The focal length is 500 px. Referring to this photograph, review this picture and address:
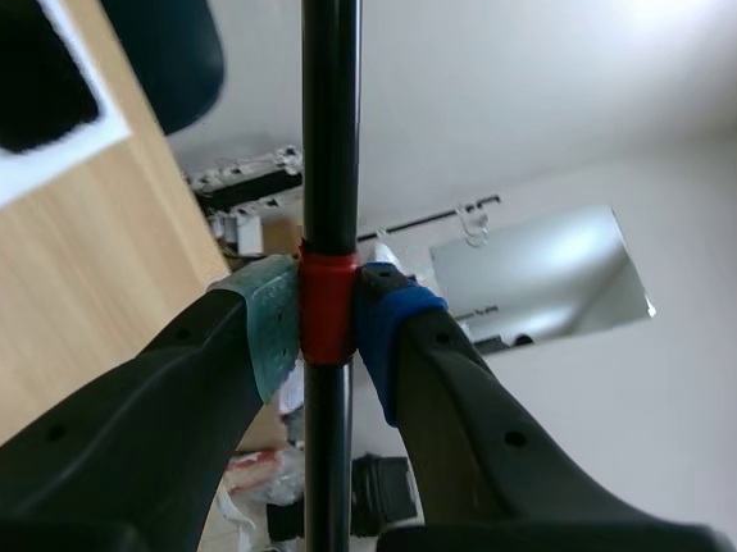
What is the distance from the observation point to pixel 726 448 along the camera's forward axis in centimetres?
207.0

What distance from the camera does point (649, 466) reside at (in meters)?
2.099

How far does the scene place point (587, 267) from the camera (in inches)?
94.63

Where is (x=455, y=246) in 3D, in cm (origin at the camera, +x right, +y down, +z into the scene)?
(43.8, -14.9, 251.9)

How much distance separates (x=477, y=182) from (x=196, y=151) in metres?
1.204

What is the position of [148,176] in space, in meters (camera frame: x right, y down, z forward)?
(-0.223, -0.101, 0.506)

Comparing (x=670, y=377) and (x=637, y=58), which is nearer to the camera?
(x=637, y=58)

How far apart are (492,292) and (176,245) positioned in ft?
6.930

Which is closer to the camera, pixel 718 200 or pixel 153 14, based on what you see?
pixel 153 14

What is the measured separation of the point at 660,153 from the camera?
234.8 centimetres

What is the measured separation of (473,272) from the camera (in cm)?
250.0

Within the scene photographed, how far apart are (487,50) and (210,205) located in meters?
1.230

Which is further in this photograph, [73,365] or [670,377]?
[670,377]

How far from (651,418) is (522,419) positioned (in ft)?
8.084

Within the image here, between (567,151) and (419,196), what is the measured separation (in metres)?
0.671

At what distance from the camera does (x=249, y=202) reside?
2.089 meters

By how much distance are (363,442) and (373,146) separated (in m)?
1.328

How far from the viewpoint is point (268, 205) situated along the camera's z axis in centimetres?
212.9

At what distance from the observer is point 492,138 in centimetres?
199.4

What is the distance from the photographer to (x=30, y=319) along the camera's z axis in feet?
1.072

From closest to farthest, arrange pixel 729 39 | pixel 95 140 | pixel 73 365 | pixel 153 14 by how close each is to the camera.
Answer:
pixel 95 140 → pixel 73 365 → pixel 153 14 → pixel 729 39

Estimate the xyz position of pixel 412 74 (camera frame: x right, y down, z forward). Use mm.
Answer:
(143, -663, 1630)

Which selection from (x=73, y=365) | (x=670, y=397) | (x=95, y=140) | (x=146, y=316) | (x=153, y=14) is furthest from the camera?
(x=670, y=397)
